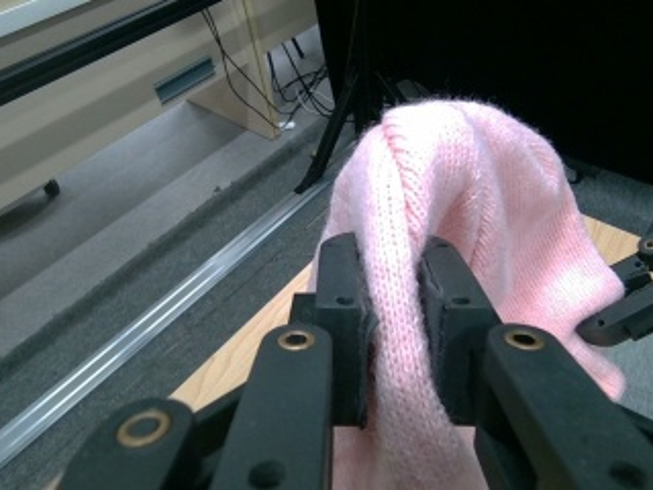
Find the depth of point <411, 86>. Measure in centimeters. It's about 165.1 centimeters away.
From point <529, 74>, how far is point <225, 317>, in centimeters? That's roughly 112.8 centimeters.
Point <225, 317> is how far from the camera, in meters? I'd say 1.232 meters.
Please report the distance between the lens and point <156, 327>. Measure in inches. I'd say 48.1 inches.
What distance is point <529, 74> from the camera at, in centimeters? It's about 128.7 centimeters away.
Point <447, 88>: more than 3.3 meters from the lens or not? No
